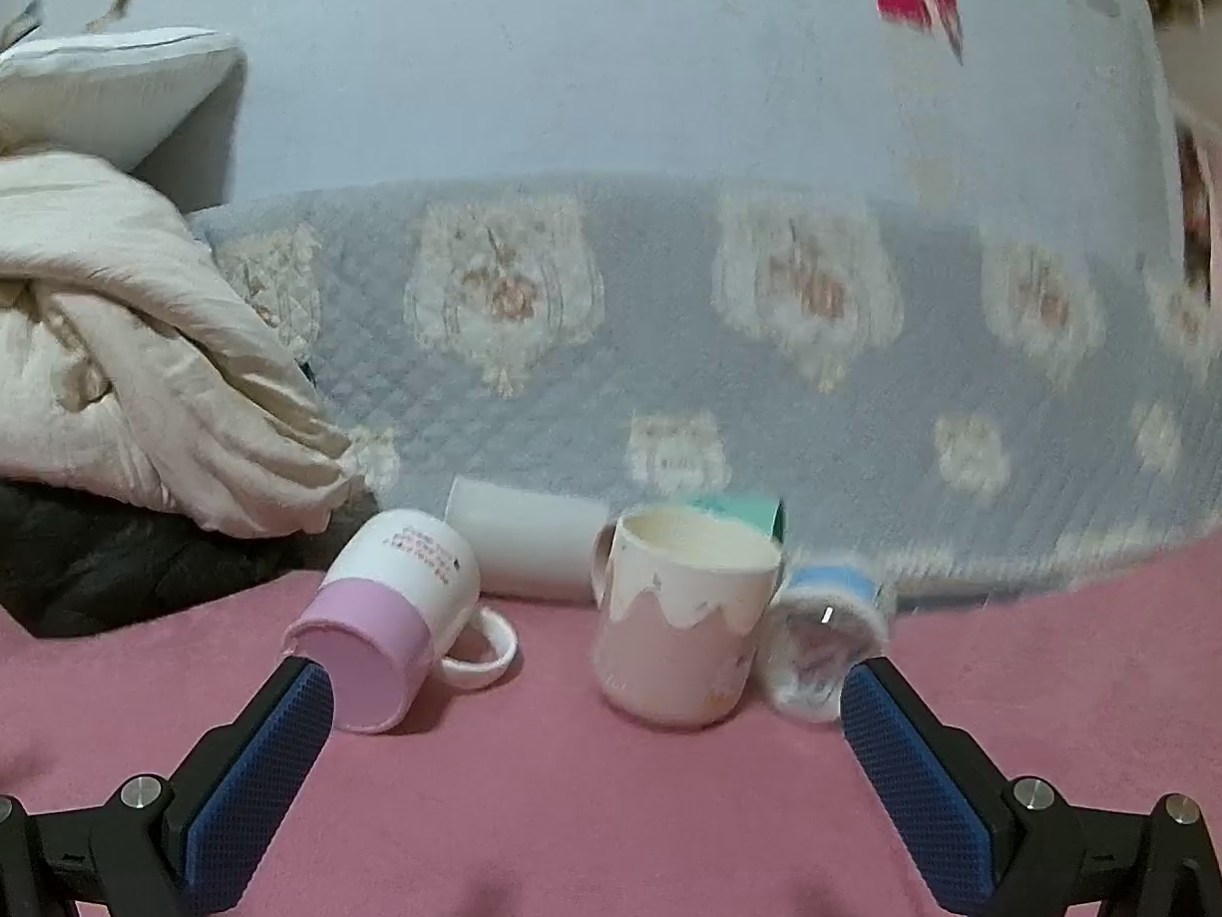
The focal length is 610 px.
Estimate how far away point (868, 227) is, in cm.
51.9
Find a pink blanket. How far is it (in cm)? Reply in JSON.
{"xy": [589, 859], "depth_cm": 19.5}
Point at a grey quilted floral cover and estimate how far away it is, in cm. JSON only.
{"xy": [788, 328], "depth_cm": 52.5}
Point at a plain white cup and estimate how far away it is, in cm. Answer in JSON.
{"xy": [533, 545], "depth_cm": 39.3}
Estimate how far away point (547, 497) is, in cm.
41.5
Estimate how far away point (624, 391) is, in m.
0.54
